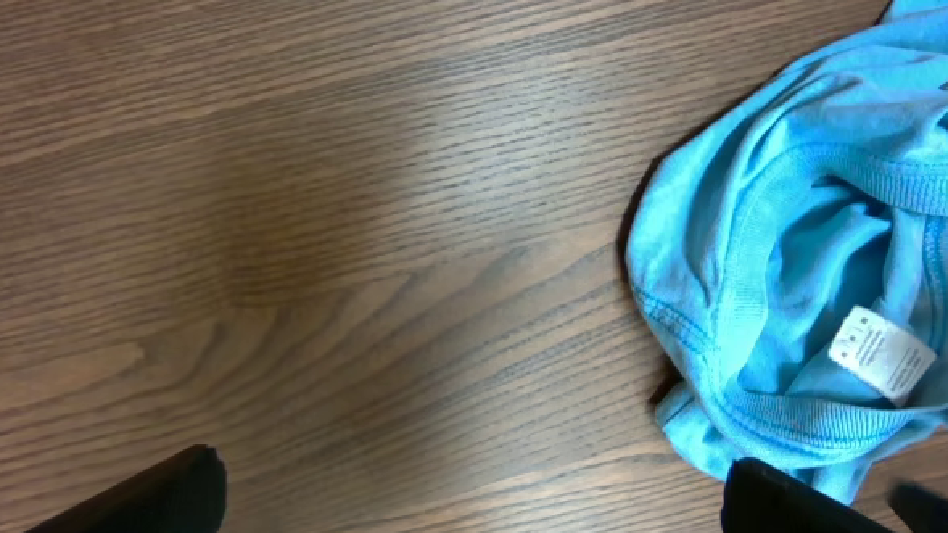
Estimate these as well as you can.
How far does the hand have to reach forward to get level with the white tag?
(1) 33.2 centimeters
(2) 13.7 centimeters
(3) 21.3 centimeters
2
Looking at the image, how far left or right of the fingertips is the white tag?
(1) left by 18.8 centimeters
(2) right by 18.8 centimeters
2
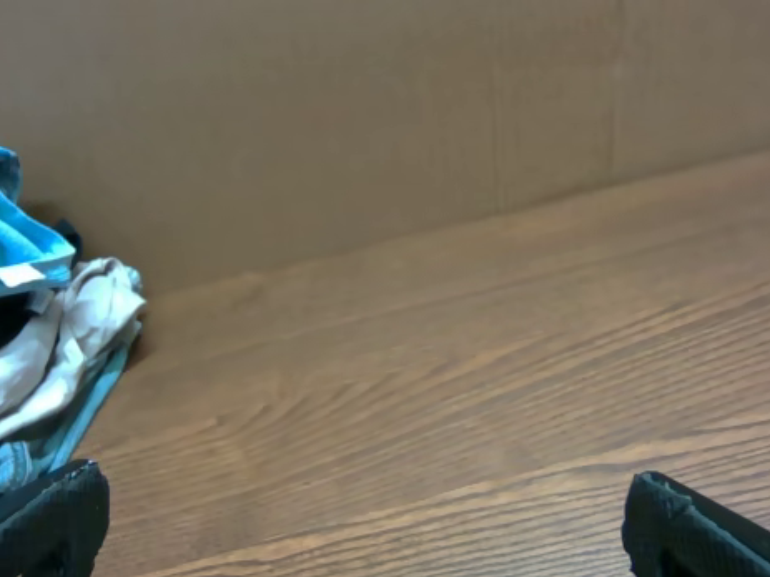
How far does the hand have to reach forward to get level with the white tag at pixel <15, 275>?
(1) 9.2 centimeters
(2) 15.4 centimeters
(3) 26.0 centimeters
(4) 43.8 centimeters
3
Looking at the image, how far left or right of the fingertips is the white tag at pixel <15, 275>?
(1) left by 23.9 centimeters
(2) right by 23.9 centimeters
1
